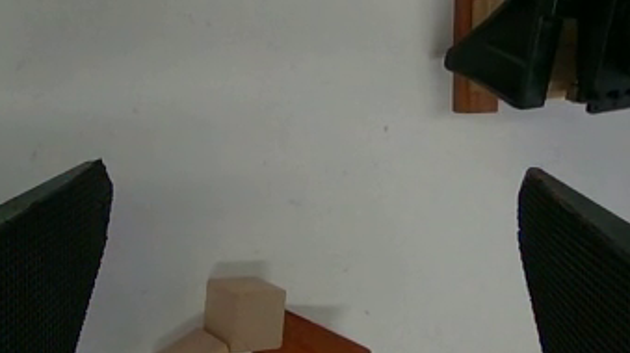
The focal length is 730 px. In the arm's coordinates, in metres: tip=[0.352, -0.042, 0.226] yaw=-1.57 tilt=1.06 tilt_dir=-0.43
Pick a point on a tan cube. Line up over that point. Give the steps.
Tan cube: pixel (248, 307)
Going straight down, the gripper lands at: (36, 138)
Offset right in the image ~ 0.096 m
Offset up in the image ~ -0.084 m
Image right, in the arm's axes = (cos(yaw), sin(yaw)) = (cos(-1.57), sin(-1.57)) = (0.001, -1.000)
Image up, in the arm's axes = (-sin(yaw), cos(yaw)) = (1.000, 0.001)
Move = offset right * image right + offset up * image up = 0.096 * (0.001, -1.000) + (-0.084) * (1.000, 0.001) = (-0.084, -0.096) m
Target = tip + move = (0.352, -0.042) + (-0.084, -0.096) = (0.268, -0.138) m
Distance to move = sqrt((-0.084)**2 + (-0.096)**2) = 0.128 m
Lined up already (within 0.02 m)? 0.128 >= 0.02, so no
